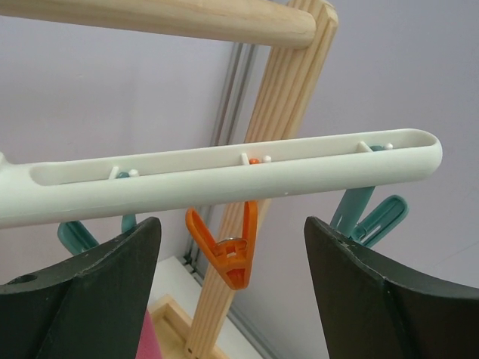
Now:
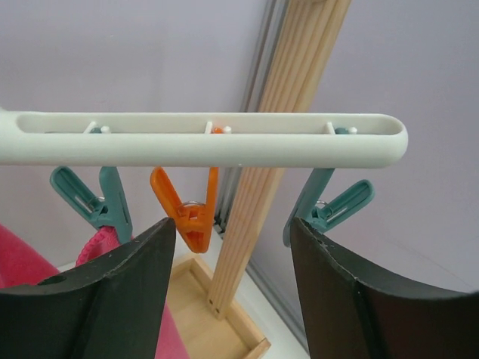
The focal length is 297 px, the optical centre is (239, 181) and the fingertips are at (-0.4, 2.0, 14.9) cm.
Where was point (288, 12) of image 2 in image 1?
[269, 58]
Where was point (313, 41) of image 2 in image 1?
[297, 83]
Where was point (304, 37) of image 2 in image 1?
[287, 80]
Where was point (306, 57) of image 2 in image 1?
[289, 98]
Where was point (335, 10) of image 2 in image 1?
[316, 55]
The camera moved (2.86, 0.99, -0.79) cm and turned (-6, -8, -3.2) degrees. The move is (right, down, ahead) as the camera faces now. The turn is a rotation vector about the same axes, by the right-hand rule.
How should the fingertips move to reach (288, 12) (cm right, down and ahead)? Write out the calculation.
Match in image 1: (269, 58)
Lens distortion: small
Without the rotation = (269, 58) rotated by (6, 8, 3.2) degrees = (323, 19)
Shift in x = 323 - 288 = 35 px
Pixels from centre = 323 - 239 = 84 px
Depth = (focal length * move right - pixels from centre * move ahead) / shift = (297 * 2.86 - 84 * (-0.79)) / 35 = (849.42 - (-66.36)) / 35 = 915.78 / 35 = 26.2 cm
Right of the camera = (x - centre x) * depth / focal length = (288 - 239) * 26.2 / 297 = 4.3 cm
Down from the camera = (y - centre y) * depth / focal length = (12 - 181) * 26.2 / 297 = -14.9 cm
Offset = (right, down, depth) - fingertips = (4.3, -14.9, 26.2) - (-0.4, 2.0, 14.9) = (4.7, -16.9, 11.3) cm
Between the fingers? no
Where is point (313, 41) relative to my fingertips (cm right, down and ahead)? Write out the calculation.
Match in image 1: (297, 83)
Lens distortion: small
Without the rotation = (297, 83) rotated by (6, 8, 3.2) degrees = (352, 47)
Shift in x = 352 - 313 = 39 px
Pixels from centre = 352 - 239 = 113 px
Depth = (focal length * move right - pixels from centre * move ahead) / shift = (297 * 2.86 - 113 * (-0.79)) / 39 = (849.42 - (-89.27)) / 39 = 938.69 / 39 = 24.1 cm
Right of the camera: about 6.1 cm
Down from the camera: about -11.5 cm
Offset = (right, down, depth) - fingertips = (6.1, -11.5, 24.1) - (-0.4, 2.0, 14.9) = (6.5, -13.5, 9.2) cm
Between the fingers? no
